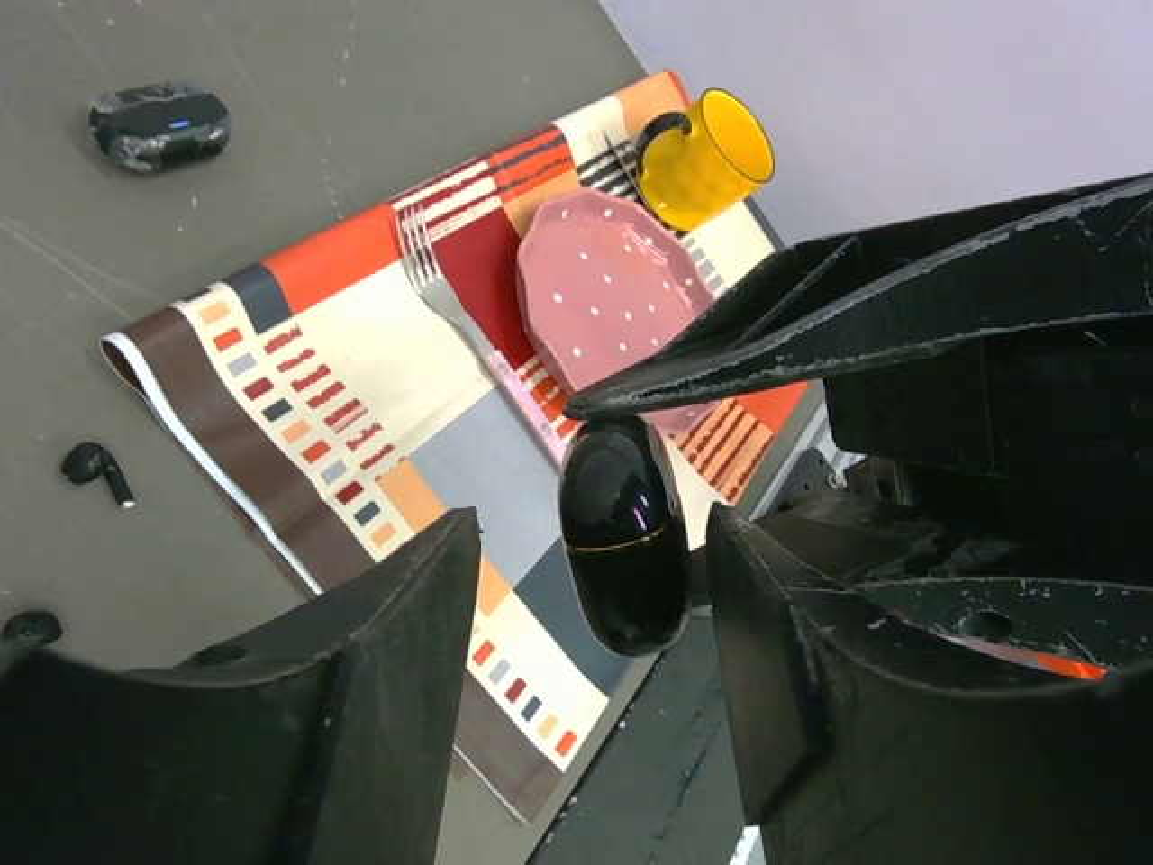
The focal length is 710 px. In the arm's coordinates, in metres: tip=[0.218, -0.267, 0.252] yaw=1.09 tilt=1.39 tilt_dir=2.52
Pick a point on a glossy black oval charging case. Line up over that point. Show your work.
Glossy black oval charging case: at (622, 530)
Where the gripper would land: (590, 524)
Error right in the image ≈ -0.006 m (measured parallel to the ground, though from here the point appears right of the landing spot)
Error up in the image ≈ -0.009 m
Image right, in the arm's axes = (cos(yaw), sin(yaw)) = (cos(1.09), sin(1.09)) = (0.462, 0.887)
Image up, in the arm's axes = (-sin(yaw), cos(yaw)) = (-0.887, 0.462)
Move = error right × image right + error up × image up = -0.006 × (0.462, 0.887) + (-0.009) × (-0.887, 0.462) = (0.005, -0.009) m
Goal = tip + move = (0.218, -0.267) + (0.005, -0.009) = (0.223, -0.276) m
Length of the move = √(0.005² + (-0.009)²) = 0.010 m
Lined up already (within 0.02 m)? 0.010 < 0.02, so yes
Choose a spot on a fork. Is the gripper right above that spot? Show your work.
Fork: at (442, 298)
Where the gripper would land: (590, 524)
Error right in the image ≈ 0.050 m (measured parallel to the ground, though from here the point appears left of the landing spot)
Error up in the image ≈ 0.224 m
Image right, in the arm's axes = (cos(yaw), sin(yaw)) = (cos(1.09), sin(1.09)) = (0.462, 0.887)
Image up, in the arm's axes = (-sin(yaw), cos(yaw)) = (-0.887, 0.462)
Move = error right × image right + error up × image up = 0.050 × (0.462, 0.887) + 0.224 × (-0.887, 0.462) = (-0.176, 0.148) m
Goal = tip + move = (0.218, -0.267) + (-0.176, 0.148) = (0.042, -0.119) m
Length of the move = √((-0.176)² + 0.148²) = 0.230 m
Lined up (within 0.02 m)? 0.230 ≥ 0.02, so no
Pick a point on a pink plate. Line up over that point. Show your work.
Pink plate: at (604, 291)
Where the gripper would land: (590, 524)
Error right in the image ≈ 0.173 m
Error up in the image ≈ 0.281 m
Image right, in the arm's axes = (cos(yaw), sin(yaw)) = (cos(1.09), sin(1.09)) = (0.462, 0.887)
Image up, in the arm's axes = (-sin(yaw), cos(yaw)) = (-0.887, 0.462)
Move = error right × image right + error up × image up = 0.173 × (0.462, 0.887) + 0.281 × (-0.887, 0.462) = (-0.169, 0.283) m
Goal = tip + move = (0.218, -0.267) + (-0.169, 0.283) = (0.049, 0.016) m
Length of the move = √((-0.169)² + 0.283²) = 0.330 m
Lined up already (within 0.02 m)? 0.330 ≥ 0.02, so no
